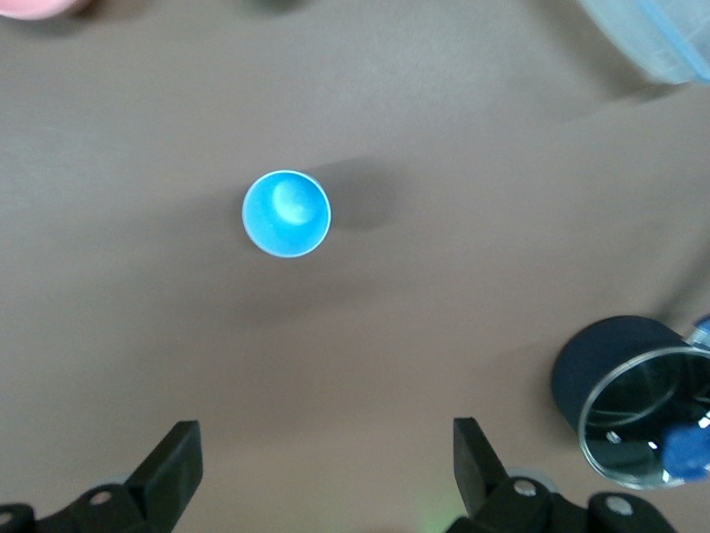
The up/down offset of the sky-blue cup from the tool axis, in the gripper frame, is 9.1 centimetres up.
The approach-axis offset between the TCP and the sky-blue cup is 28.7 centimetres.
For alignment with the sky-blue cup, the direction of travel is left.
